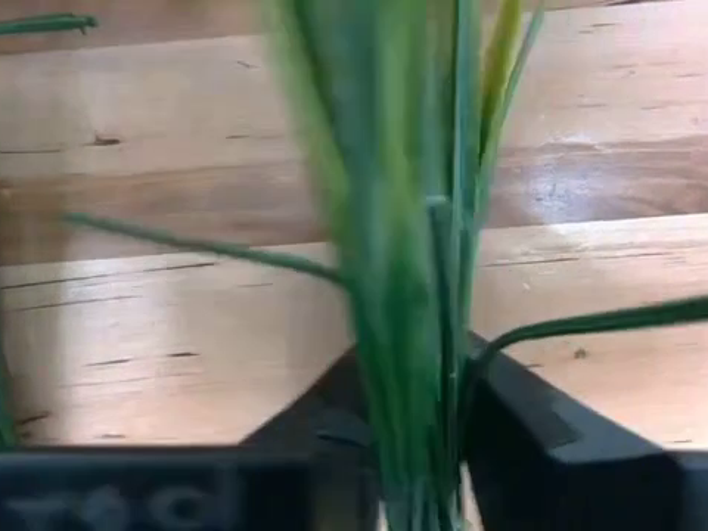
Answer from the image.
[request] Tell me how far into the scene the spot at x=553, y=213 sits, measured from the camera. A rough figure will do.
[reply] 0.09 meters.
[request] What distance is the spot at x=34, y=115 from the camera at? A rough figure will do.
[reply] 0.09 meters.
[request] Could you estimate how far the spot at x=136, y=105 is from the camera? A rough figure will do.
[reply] 0.09 meters.
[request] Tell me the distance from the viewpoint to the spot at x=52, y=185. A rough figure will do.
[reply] 0.09 meters.
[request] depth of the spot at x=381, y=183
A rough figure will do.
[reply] 0.08 meters.
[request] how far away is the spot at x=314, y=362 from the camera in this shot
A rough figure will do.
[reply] 0.09 meters.
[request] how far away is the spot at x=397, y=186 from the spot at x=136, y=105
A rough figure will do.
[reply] 0.05 meters.
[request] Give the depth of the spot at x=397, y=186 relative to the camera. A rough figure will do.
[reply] 0.08 meters.
